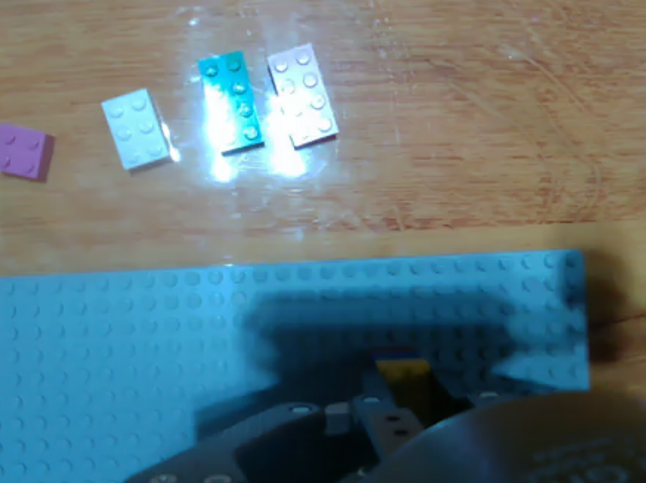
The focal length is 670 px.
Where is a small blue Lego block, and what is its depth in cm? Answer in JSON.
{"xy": [234, 133], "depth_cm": 23.1}
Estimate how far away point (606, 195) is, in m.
0.243
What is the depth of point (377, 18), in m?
0.240
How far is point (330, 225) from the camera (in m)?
0.240
